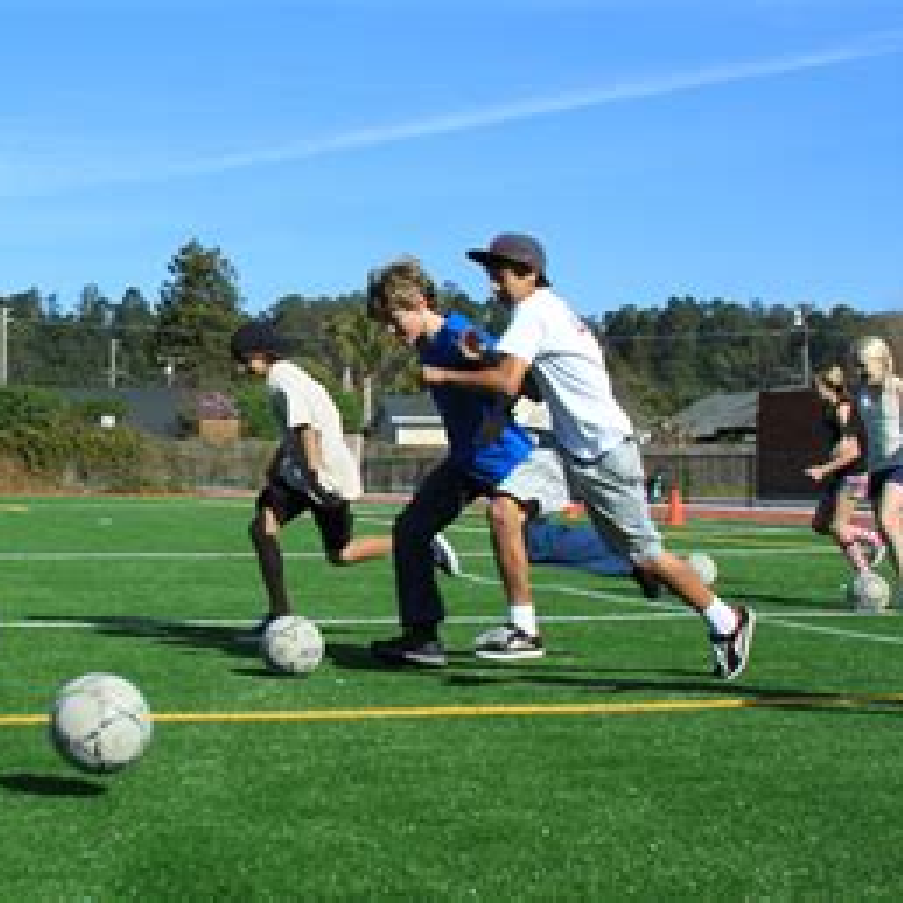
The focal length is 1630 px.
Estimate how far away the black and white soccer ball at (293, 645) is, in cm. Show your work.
Endpoints: (260, 645), (325, 645)
Real size ~ 31.5 cm
Size in the image = 325 - 260 = 65 px
Depth = focal length * real size / size in the image = 1630 * 31.5 / 65 = 789.9 cm
